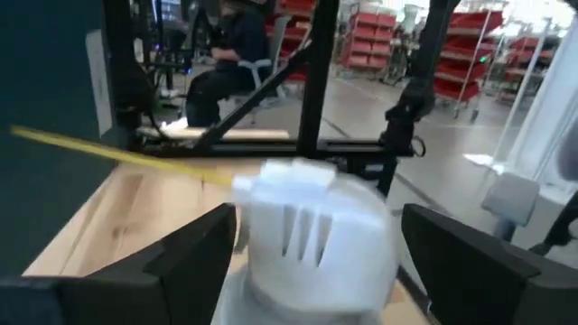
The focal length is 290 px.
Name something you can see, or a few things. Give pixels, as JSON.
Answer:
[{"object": "white nozzle cap", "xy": [312, 229]}, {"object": "yellow straw", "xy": [117, 155]}]

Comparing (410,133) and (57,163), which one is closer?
(57,163)

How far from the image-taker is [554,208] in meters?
2.401

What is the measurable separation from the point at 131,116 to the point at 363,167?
1.701 ft

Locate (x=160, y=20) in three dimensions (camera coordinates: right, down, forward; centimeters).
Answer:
(-109.2, -121.3, 242.3)

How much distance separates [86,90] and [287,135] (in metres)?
0.623

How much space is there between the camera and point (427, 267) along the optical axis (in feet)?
0.292

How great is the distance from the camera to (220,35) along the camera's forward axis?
250.1 centimetres

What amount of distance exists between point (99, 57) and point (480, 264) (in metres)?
0.205

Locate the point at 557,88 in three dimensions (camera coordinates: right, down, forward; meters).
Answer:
(2.543, -0.729, 2.757)

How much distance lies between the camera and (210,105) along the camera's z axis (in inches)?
97.61

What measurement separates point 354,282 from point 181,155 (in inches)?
21.32

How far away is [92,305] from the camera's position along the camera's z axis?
41 mm

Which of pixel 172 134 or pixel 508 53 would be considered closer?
pixel 172 134

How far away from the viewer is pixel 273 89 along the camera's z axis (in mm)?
579

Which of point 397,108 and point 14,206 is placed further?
point 397,108

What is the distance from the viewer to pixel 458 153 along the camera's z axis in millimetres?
3487

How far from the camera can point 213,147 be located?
612mm
